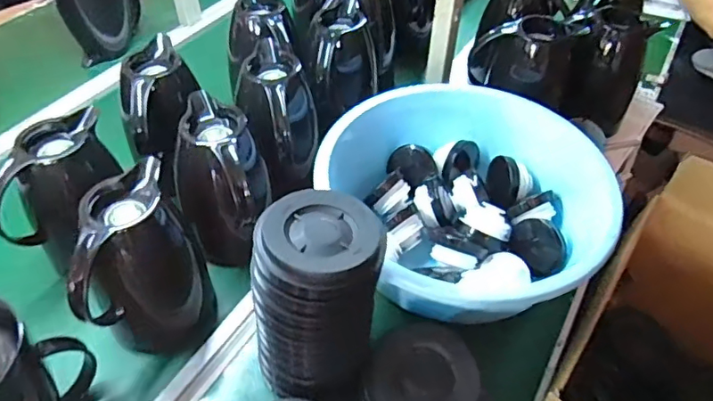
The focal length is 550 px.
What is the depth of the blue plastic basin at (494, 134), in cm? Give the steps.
Edge pixels: (314, 186), (619, 186)
Real size ≈ 41.5 cm
Apparent size = 619 - 314 = 305 px
Distance = focal length × real size / apparent size = 550 × 41.5 / 305 = 74.8 cm
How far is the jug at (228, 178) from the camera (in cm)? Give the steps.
Edge pixels: (203, 90), (238, 267)
Real size ≈ 23.5 cm
Apparent size = √((238 - 203)² + (267 - 90)²) = 180 px
Distance = focal length × real size / apparent size = 550 × 23.5 / 180 = 71.8 cm
